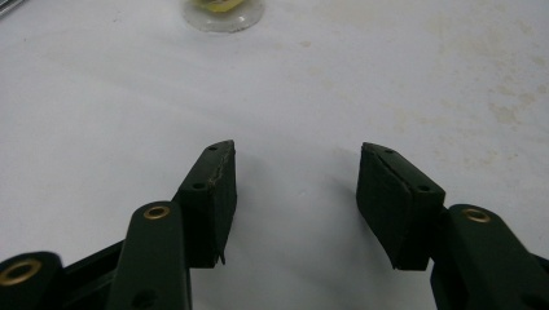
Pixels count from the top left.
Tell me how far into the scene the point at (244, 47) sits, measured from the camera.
Approximately 15.3 cm.
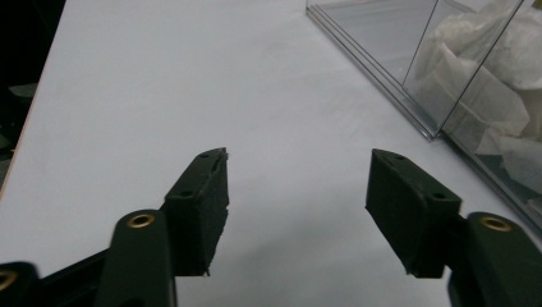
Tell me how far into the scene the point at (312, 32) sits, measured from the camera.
Approximately 24.9 cm.
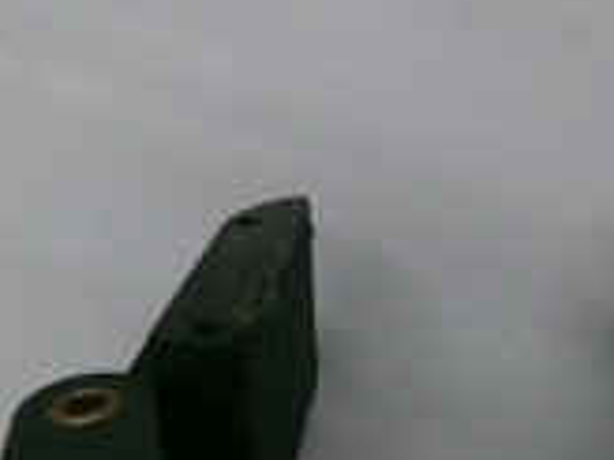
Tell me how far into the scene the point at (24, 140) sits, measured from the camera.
Approximately 13.4 cm.
